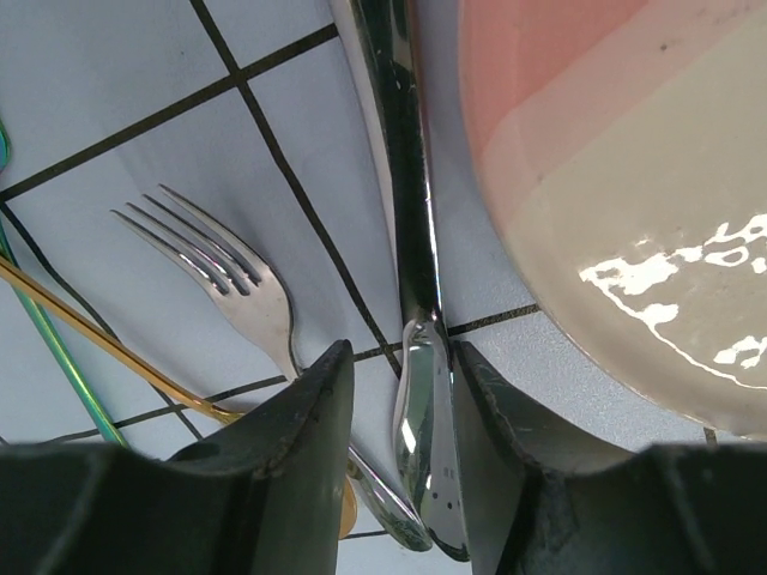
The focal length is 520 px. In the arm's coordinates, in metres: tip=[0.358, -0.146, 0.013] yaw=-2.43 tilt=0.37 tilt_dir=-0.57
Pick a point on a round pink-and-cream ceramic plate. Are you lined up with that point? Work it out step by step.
Round pink-and-cream ceramic plate: at (689, 126)
Going straight down, the gripper lands at: (402, 348)
Offset right in the image: about 0.060 m
Offset up in the image: about 0.067 m
Image right, in the arm's axes = (cos(yaw), sin(yaw)) = (cos(-2.43), sin(-2.43)) = (-0.757, -0.653)
Image up, in the arm's axes = (-sin(yaw), cos(yaw)) = (0.653, -0.757)
Move = offset right * image right + offset up * image up = 0.060 * (-0.757, -0.653) + 0.067 * (0.653, -0.757) = (-0.002, -0.090) m
Target = tip + move = (0.358, -0.146) + (-0.002, -0.090) = (0.356, -0.236) m
Length of the move = sqrt((-0.002)^2 + (-0.090)^2) = 0.090 m
Lined up (within 0.02 m)? 0.090 >= 0.02, so no
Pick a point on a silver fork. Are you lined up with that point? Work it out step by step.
Silver fork: at (234, 274)
Going straight down, the gripper lands at: (402, 348)
Offset right in the image: about -0.048 m
Offset up in the image: about 0.023 m
Image right, in the arm's axes = (cos(yaw), sin(yaw)) = (cos(-2.43), sin(-2.43)) = (-0.757, -0.653)
Image up, in the arm's axes = (-sin(yaw), cos(yaw)) = (0.653, -0.757)
Move = offset right * image right + offset up * image up = -0.048 * (-0.757, -0.653) + 0.023 * (0.653, -0.757) = (0.051, 0.014) m
Target = tip + move = (0.358, -0.146) + (0.051, 0.014) = (0.409, -0.132) m
Length of the move = sqrt(0.051^2 + 0.014^2) = 0.053 m
Lined up (within 0.02 m)? 0.053 >= 0.02, so no
